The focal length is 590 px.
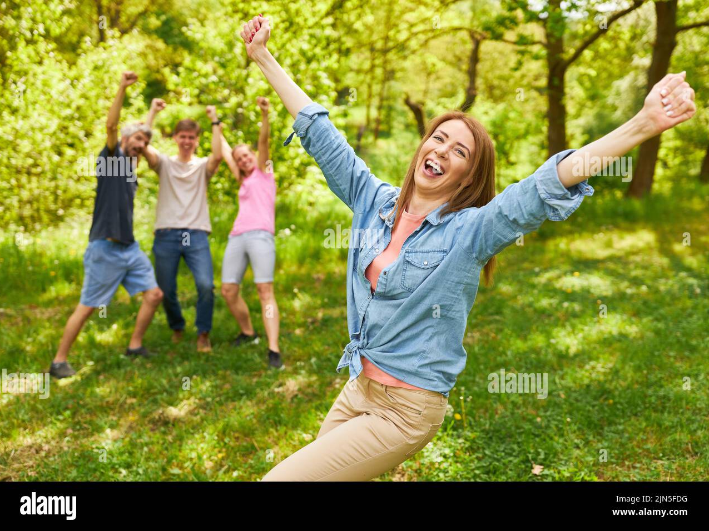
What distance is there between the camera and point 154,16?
2294 centimetres

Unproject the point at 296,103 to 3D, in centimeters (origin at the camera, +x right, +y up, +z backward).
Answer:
(-24, 67, -243)

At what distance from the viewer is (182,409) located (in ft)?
15.9

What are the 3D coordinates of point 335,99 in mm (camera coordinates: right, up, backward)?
(-376, 3298, -11789)

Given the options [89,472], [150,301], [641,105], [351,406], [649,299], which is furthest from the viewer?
[641,105]

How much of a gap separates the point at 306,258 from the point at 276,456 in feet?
15.9

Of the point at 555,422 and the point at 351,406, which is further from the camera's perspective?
the point at 555,422

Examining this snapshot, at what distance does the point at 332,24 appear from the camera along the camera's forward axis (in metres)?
13.2

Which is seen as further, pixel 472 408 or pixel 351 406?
pixel 472 408

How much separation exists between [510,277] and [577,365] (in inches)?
119

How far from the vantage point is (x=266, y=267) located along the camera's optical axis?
19.1 feet

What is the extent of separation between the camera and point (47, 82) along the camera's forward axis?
38.7ft

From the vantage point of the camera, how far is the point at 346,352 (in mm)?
2420

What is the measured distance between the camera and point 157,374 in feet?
17.9

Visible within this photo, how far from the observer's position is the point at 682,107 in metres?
1.62

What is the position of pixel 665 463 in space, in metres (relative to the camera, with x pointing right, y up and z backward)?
(2.06, -1.31, -3.93)

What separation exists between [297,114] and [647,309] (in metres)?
5.86

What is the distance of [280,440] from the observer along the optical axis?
4308mm

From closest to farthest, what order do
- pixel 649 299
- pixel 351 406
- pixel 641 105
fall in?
pixel 351 406 → pixel 649 299 → pixel 641 105

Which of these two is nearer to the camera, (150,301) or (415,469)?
(415,469)

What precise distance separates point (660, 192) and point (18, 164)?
13.1 m

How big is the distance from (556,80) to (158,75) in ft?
57.2

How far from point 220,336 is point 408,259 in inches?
181
